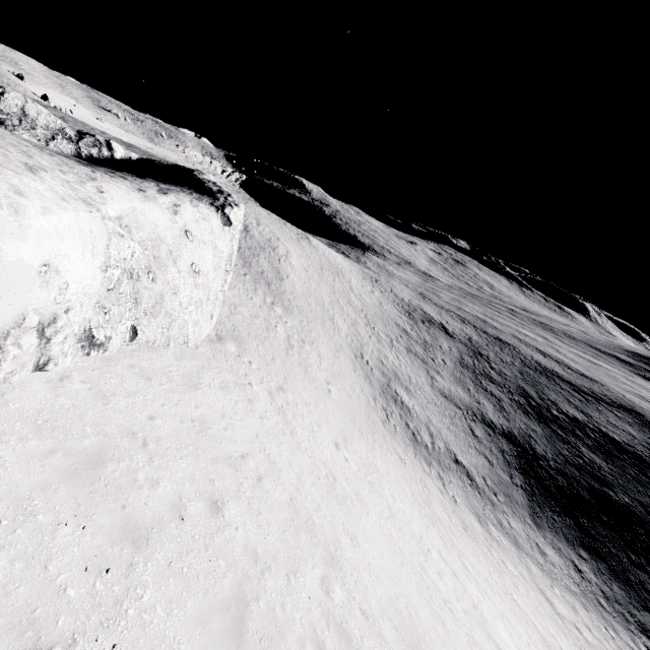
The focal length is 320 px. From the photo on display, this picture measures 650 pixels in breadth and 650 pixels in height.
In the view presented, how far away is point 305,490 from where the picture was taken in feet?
41.1

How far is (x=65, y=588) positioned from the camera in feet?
15.6

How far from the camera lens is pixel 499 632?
15117mm

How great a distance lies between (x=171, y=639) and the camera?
514 cm

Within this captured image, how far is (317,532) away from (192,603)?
220 inches

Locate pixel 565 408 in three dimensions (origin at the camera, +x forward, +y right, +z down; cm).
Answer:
(5819, 4300, 1500)

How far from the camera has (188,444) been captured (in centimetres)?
966

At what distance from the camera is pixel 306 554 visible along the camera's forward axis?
9.31 meters

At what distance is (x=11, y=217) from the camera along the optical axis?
6188mm

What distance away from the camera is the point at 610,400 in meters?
69.8

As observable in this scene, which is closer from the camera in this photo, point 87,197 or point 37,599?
point 37,599

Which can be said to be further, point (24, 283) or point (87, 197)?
point (87, 197)

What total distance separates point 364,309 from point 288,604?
4755cm

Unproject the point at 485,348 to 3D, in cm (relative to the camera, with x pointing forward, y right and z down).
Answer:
(7094, 3514, 521)

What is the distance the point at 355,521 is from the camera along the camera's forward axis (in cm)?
1361

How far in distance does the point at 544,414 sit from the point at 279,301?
48.4m

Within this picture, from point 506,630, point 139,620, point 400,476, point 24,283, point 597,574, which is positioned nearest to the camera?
point 139,620

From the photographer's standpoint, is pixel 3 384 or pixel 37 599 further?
pixel 3 384

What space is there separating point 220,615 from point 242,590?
0.81 m

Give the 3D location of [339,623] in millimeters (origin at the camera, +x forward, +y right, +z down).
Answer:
(7969, 361, 7309)

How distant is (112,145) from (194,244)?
32.2 feet

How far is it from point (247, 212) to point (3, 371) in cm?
4392

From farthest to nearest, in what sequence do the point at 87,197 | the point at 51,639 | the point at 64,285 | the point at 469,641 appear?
the point at 469,641 > the point at 87,197 > the point at 64,285 > the point at 51,639
